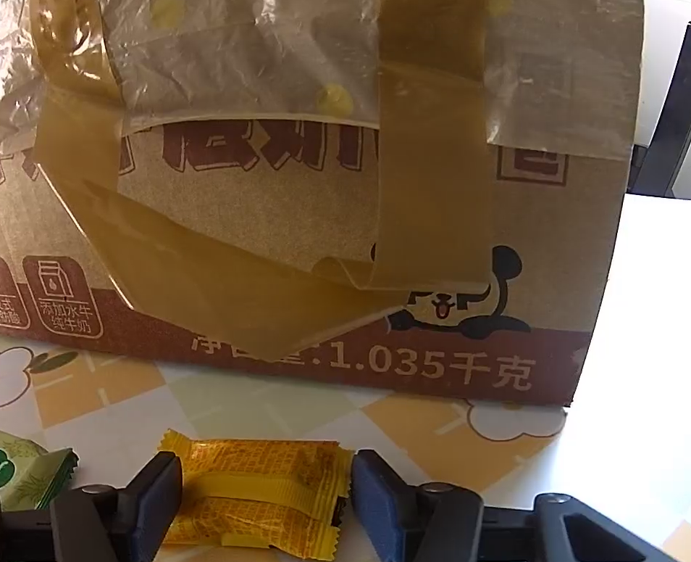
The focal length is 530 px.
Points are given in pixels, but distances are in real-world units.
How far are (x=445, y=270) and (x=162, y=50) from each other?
0.330 feet

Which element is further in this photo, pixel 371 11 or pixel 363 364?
pixel 363 364

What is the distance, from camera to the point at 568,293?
0.159 m

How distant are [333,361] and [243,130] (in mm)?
87

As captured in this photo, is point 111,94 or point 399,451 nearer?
point 111,94

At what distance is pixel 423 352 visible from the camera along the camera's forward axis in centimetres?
18.3

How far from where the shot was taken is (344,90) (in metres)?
0.140

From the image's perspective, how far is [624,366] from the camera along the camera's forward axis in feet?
0.672

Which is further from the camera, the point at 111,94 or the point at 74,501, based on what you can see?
the point at 111,94

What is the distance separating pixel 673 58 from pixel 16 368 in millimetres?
1196

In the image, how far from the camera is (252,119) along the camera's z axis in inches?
5.85

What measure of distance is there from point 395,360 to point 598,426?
8.0 centimetres

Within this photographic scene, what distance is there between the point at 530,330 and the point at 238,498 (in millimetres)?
104

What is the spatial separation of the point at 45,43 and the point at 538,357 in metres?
0.192

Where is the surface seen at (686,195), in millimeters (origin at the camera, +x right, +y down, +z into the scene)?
(743, -198, 993)

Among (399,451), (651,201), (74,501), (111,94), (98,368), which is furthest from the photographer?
(651,201)

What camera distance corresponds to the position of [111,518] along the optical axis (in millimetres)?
84

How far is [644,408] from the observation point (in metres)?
0.183

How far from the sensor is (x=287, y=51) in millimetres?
138

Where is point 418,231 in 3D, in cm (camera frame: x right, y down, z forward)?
(1.8, -1.2, 13.0)

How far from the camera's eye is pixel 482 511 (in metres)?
0.086

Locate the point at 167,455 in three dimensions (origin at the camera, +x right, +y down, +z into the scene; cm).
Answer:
(-4.2, 4.2, 12.1)

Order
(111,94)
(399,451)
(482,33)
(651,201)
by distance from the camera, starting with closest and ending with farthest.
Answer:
(482,33)
(111,94)
(399,451)
(651,201)
